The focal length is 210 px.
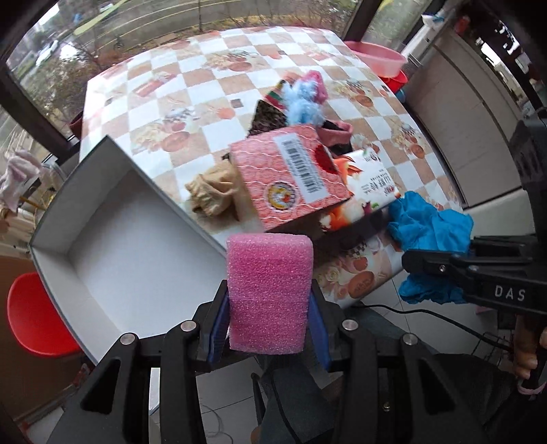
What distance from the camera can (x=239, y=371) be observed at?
75.9 centimetres

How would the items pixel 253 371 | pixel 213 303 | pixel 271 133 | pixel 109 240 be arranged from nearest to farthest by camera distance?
pixel 213 303, pixel 271 133, pixel 109 240, pixel 253 371

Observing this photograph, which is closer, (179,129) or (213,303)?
(213,303)

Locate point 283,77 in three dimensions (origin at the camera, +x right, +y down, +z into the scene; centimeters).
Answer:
(3.4, -34.2, 36.8)

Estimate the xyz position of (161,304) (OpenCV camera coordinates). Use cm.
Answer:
(-14.7, 9.8, 25.2)

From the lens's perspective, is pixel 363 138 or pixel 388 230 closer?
pixel 388 230

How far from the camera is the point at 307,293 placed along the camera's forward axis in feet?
0.340

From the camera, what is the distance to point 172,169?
0.297 m

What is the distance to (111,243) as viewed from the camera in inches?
10.14

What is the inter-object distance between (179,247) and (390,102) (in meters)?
0.590

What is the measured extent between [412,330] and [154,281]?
1245 millimetres

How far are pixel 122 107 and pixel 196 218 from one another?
319 mm

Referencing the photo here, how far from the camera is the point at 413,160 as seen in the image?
0.373 meters

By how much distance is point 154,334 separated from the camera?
0.791ft

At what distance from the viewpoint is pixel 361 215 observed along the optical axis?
0.830 feet

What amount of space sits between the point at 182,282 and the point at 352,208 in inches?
9.66

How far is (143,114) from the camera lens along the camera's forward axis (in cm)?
30.8
